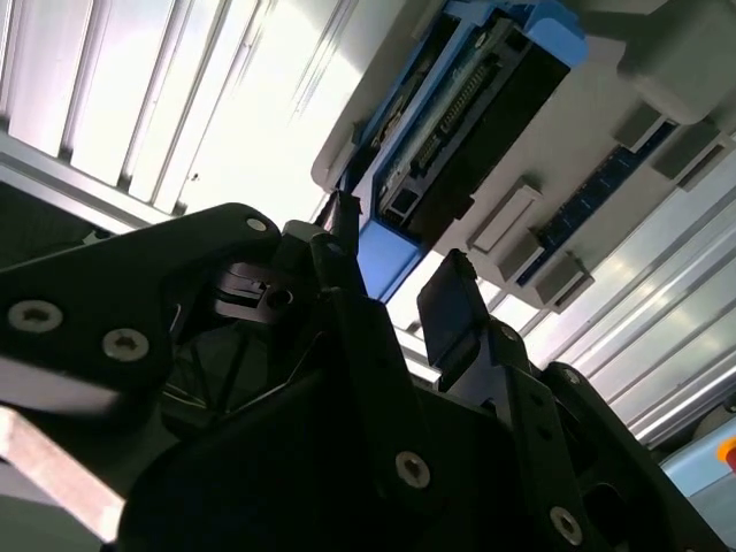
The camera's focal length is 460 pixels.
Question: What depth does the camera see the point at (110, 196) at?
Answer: The point at (110, 196) sits about 12.5 in away.

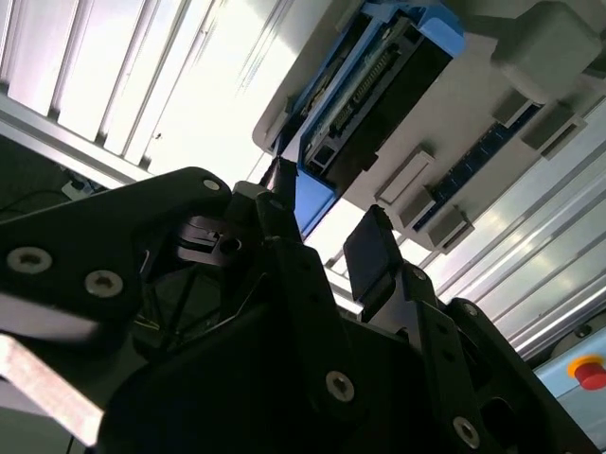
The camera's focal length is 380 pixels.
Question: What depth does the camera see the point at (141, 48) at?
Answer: The point at (141, 48) sits about 11.1 in away.

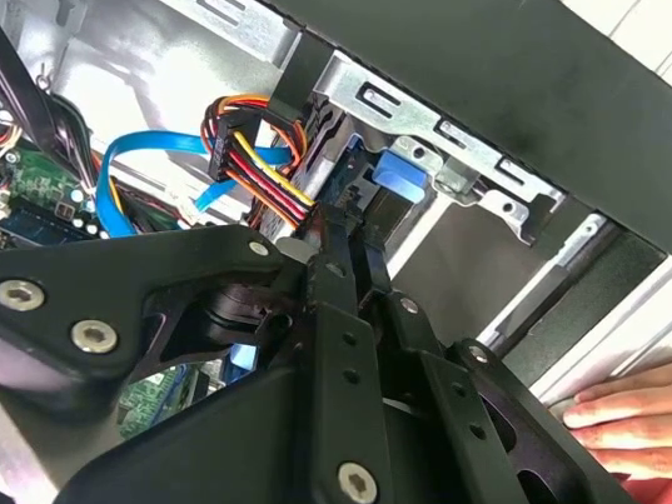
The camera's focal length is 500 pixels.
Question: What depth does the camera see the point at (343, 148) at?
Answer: The point at (343, 148) sits about 6.6 in away.

